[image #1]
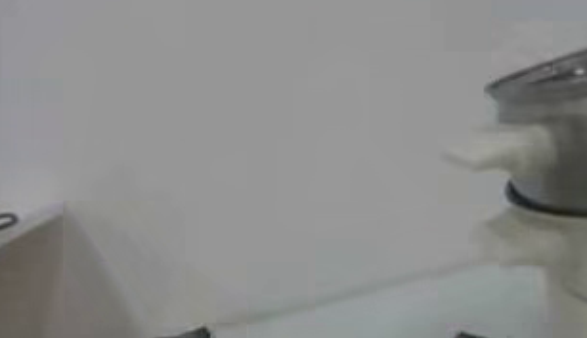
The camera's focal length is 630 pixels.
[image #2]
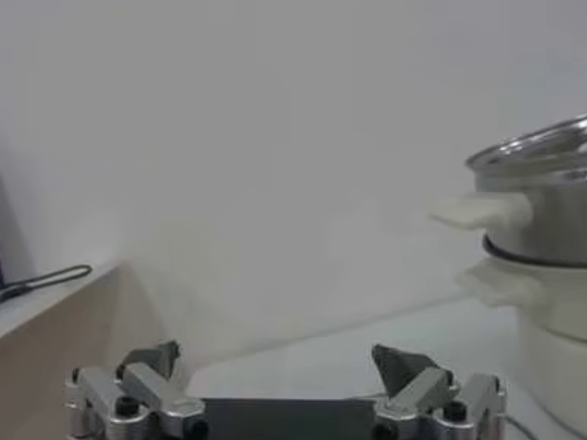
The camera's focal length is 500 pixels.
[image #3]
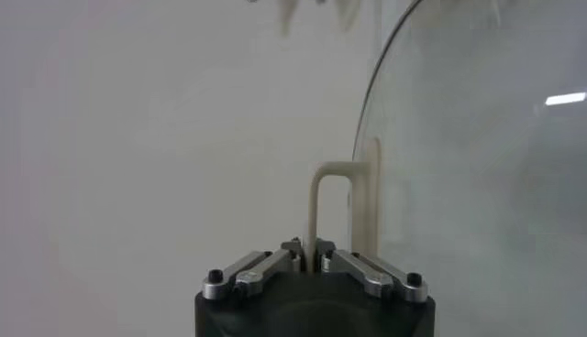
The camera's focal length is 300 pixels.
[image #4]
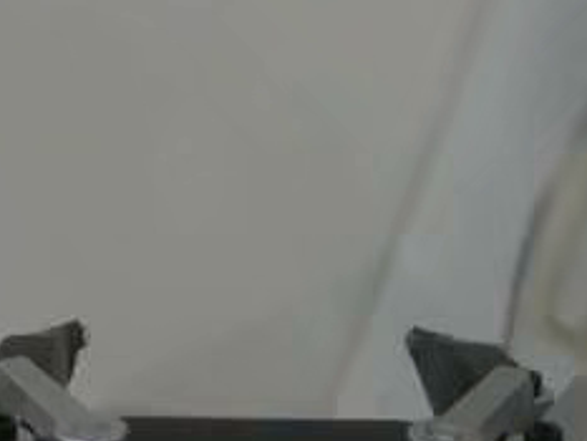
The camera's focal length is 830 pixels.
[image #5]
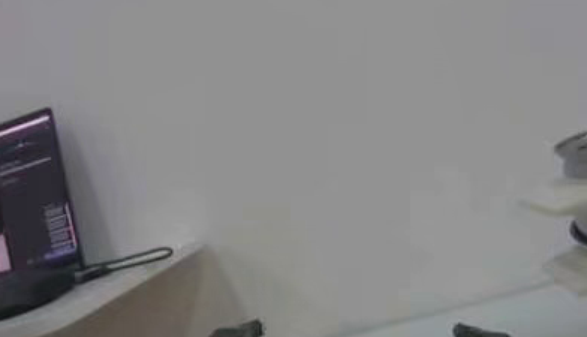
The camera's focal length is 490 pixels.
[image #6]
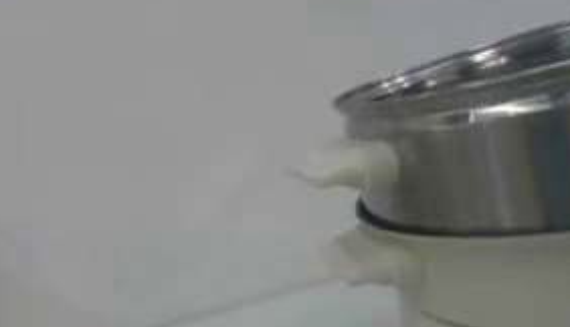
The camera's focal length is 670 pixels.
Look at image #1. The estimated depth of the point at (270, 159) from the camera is 74.1 cm.
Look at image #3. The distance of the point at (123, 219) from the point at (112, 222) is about 2.2 cm.
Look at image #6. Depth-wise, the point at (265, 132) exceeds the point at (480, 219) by 38.9 cm.
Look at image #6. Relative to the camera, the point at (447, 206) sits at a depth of 36.2 cm.
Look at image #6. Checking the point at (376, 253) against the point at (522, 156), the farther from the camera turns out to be the point at (376, 253).
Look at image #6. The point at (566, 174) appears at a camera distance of 32.4 cm.
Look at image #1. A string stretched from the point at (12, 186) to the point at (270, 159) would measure 32.5 cm.
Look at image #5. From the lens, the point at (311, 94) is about 74.0 cm away.
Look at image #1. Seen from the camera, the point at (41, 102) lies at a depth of 76.7 cm.
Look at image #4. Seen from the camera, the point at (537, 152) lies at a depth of 52.9 cm.
